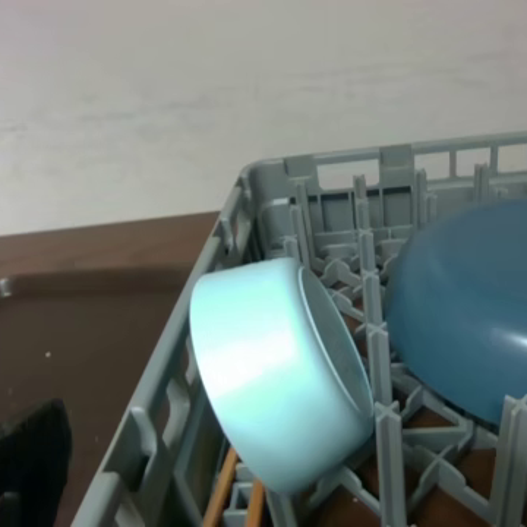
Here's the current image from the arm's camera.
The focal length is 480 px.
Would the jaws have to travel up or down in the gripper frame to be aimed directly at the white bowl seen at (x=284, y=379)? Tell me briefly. Move the gripper down.
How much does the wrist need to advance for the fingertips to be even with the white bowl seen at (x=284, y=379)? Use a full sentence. In the gripper's forward direction, the gap from the tips to the white bowl seen at (x=284, y=379) measures 8.1 cm.
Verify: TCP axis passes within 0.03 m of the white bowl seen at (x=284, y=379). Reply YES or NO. NO
